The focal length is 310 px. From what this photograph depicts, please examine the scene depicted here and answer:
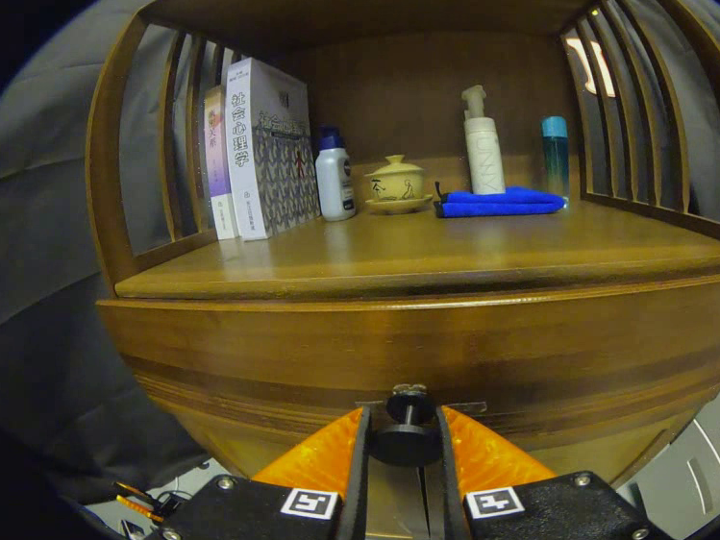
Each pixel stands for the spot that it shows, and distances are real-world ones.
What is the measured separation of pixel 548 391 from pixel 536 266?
0.089m

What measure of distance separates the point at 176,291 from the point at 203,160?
227 mm

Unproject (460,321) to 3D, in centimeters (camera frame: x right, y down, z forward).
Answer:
(4.9, 2.9, 14.7)

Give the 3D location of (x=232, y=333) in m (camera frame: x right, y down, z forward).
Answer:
(-0.077, 0.042, 0.173)

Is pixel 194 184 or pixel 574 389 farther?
pixel 194 184

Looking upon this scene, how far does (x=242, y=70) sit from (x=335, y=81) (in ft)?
0.705

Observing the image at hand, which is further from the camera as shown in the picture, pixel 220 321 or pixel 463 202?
pixel 463 202

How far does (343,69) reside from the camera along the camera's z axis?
1.381 feet

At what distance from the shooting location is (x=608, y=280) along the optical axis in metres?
0.123

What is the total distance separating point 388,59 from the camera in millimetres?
399

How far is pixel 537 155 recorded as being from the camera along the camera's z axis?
0.404m

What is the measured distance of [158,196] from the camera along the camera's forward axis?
281 millimetres

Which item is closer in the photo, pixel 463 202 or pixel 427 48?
pixel 463 202

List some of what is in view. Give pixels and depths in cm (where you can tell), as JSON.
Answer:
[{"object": "lidded cup", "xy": [397, 184], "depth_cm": 35.5}, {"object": "blue cloth", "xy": [507, 197], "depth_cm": 30.8}, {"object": "white bottle", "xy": [333, 177], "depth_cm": 35.8}, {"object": "drawer knob", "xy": [406, 436], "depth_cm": 12.3}, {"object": "teal bottle", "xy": [556, 158], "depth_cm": 32.4}, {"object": "counter", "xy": [451, 252]}]

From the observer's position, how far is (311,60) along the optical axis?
0.422 meters

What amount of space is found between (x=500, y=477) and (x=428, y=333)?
91mm

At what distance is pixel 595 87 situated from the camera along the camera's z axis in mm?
267

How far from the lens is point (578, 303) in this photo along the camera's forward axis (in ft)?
0.425
